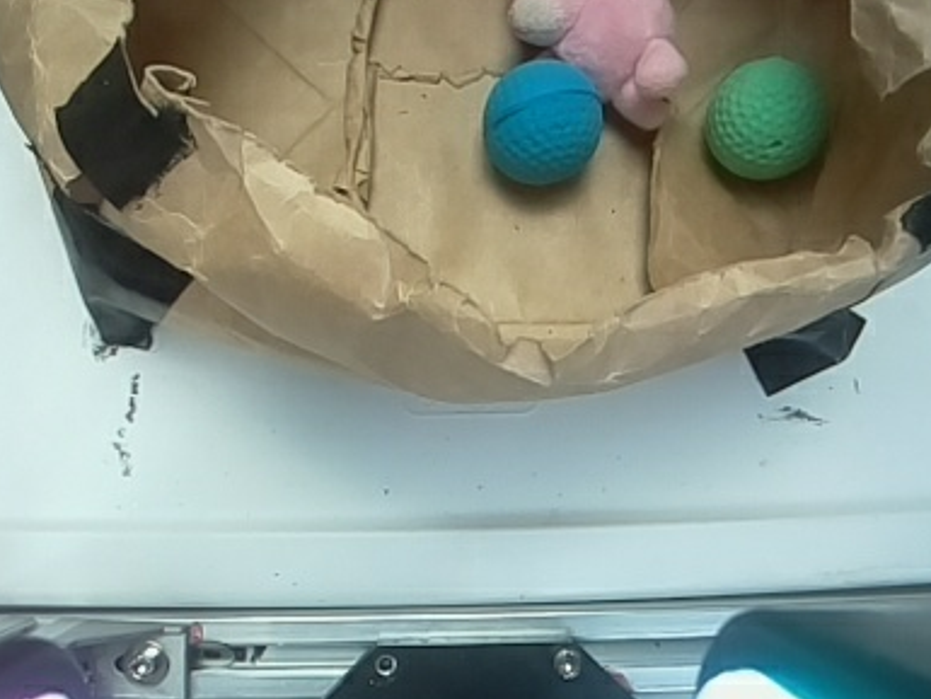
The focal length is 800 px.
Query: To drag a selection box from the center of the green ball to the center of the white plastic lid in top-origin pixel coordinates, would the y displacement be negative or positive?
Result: Positive
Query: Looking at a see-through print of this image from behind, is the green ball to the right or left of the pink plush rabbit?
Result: Left
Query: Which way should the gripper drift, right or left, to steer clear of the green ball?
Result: Left
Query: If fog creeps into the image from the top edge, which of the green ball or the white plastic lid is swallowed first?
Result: The green ball
